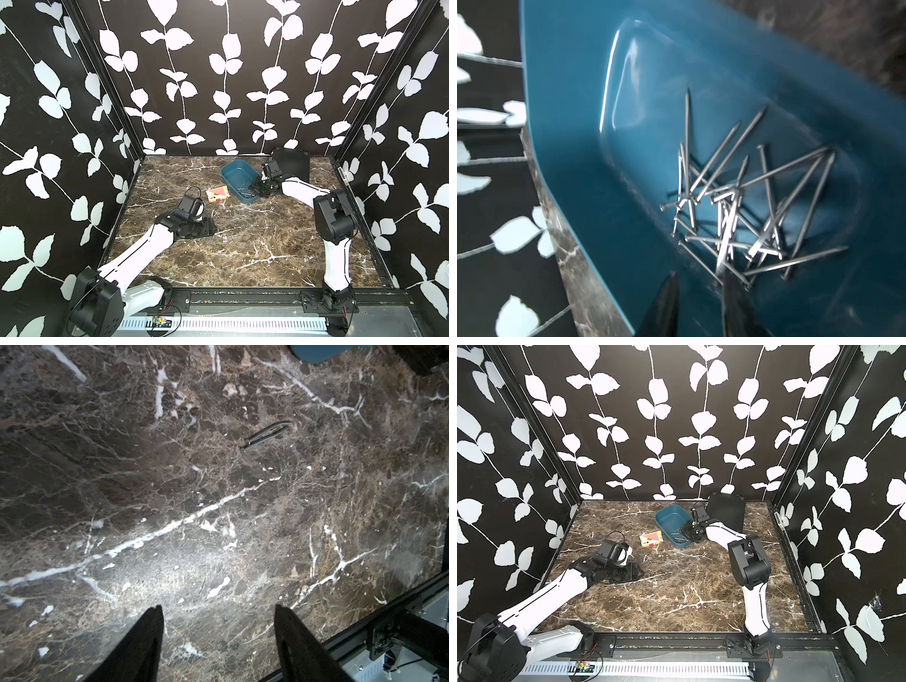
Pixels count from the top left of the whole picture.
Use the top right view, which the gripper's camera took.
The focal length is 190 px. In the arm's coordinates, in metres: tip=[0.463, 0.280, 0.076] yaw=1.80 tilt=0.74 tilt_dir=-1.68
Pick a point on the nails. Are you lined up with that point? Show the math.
Nails: pixel (737, 204)
Going straight down, the gripper lands at: (745, 237)
Offset right in the picture ≈ -0.007 m
Offset up in the picture ≈ 0.021 m
Picture right, in the arm's axes = (cos(yaw), sin(yaw)) = (cos(1.80), sin(1.80)) = (-0.227, 0.974)
Picture up, in the arm's axes = (-sin(yaw), cos(yaw)) = (-0.974, -0.227)
Move = offset right × picture right + offset up × picture up = -0.007 × (-0.227, 0.974) + 0.021 × (-0.974, -0.227) = (-0.019, -0.012) m
Goal = tip + move = (0.463, 0.280) + (-0.019, -0.012) = (0.444, 0.268) m
Distance to move = √((-0.019)² + (-0.012)²) = 0.022 m
Lined up (within 0.02 m)? 0.022 ≥ 0.02, so no
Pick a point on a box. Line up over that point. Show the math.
Box: pixel (571, 123)
Going straight down, the gripper lands at: (745, 237)
Offset right in the picture ≈ -0.168 m
Offset up in the picture ≈ 0.072 m
Picture right, in the arm's axes = (cos(yaw), sin(yaw)) = (cos(1.80), sin(1.80)) = (-0.227, 0.974)
Picture up, in the arm's axes = (-sin(yaw), cos(yaw)) = (-0.974, -0.227)
Move = offset right × picture right + offset up × picture up = -0.168 × (-0.227, 0.974) + 0.072 × (-0.974, -0.227) = (-0.032, -0.180) m
Goal = tip + move = (0.463, 0.280) + (-0.032, -0.180) = (0.431, 0.100) m
Distance to move = √((-0.032)² + (-0.180)²) = 0.183 m
Lined up before the move (within 0.02 m)? 0.183 ≥ 0.02, so no
